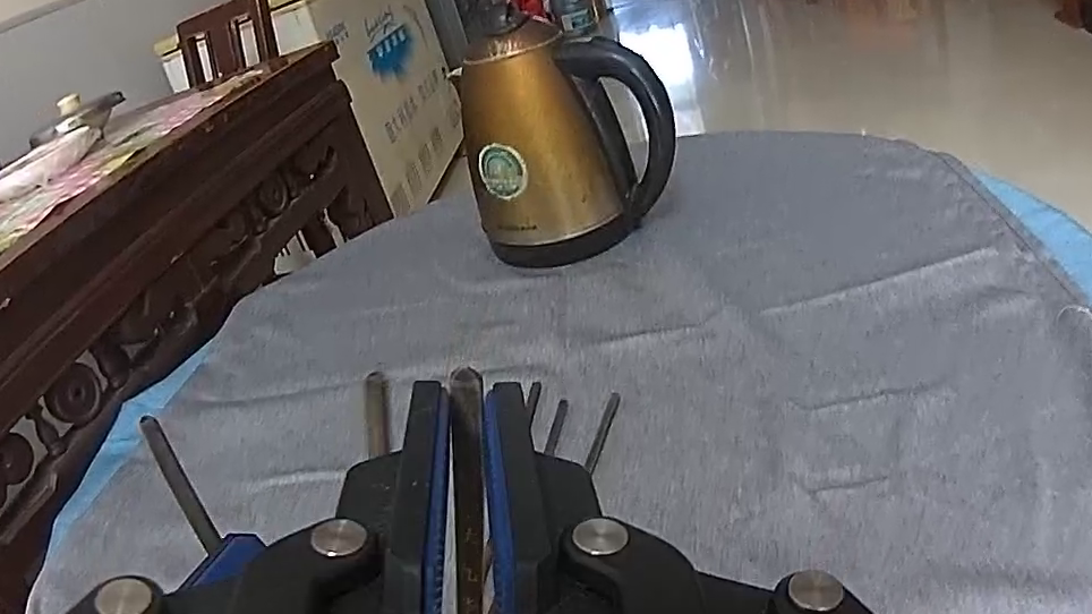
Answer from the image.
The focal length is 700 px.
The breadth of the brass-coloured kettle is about 191 mm.
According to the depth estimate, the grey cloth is 384 mm from the camera.
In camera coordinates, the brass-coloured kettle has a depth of 614 mm.
